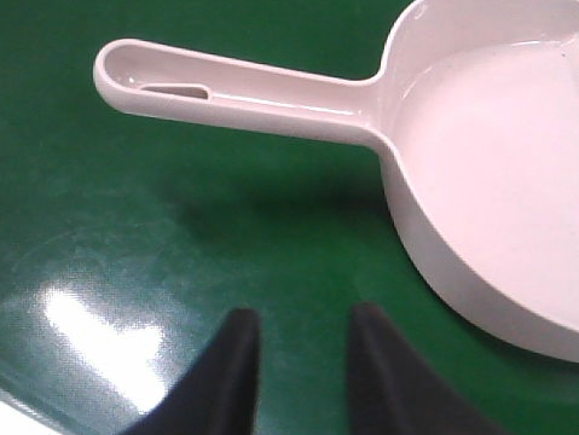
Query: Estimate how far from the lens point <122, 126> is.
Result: 341 millimetres.
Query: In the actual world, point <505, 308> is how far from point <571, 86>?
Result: 185 millimetres.
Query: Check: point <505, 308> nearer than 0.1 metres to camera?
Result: No.
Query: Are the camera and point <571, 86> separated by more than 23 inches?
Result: No.
